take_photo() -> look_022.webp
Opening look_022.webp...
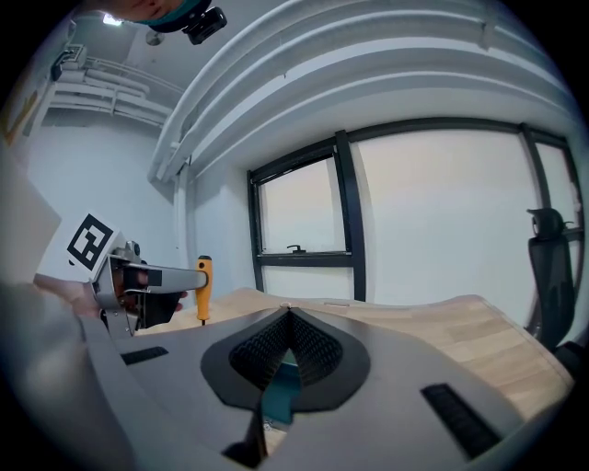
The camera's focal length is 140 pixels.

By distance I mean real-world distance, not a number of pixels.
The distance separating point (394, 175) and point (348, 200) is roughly 13.8 inches.
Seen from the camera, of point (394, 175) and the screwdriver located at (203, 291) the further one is point (394, 175).
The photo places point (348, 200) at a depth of 31.5 inches.
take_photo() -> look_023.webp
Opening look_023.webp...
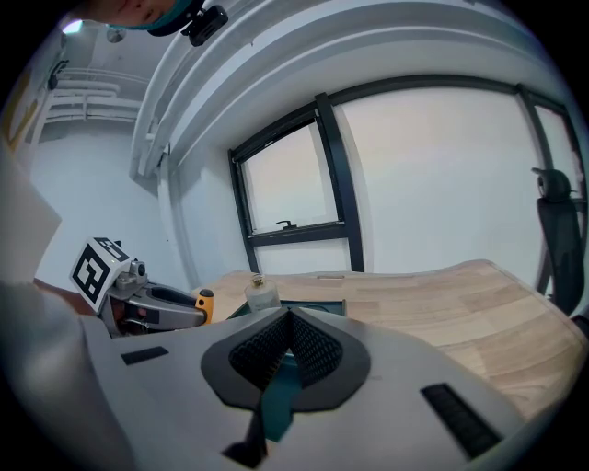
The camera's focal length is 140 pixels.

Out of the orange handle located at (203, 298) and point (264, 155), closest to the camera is the orange handle located at (203, 298).
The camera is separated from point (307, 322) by 3.2 inches.
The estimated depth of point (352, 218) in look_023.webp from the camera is 28.5 inches.
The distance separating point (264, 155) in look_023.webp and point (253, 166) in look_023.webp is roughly 5.3 inches.
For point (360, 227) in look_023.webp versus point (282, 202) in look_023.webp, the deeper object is point (282, 202) in look_023.webp.
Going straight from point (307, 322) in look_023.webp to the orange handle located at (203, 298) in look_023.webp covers 6.2 inches.
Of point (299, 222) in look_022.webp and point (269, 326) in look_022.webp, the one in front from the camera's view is point (269, 326) in look_022.webp.
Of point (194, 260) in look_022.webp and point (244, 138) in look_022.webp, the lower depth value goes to point (244, 138) in look_022.webp.
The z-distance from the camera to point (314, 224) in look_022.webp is 39.5 inches.
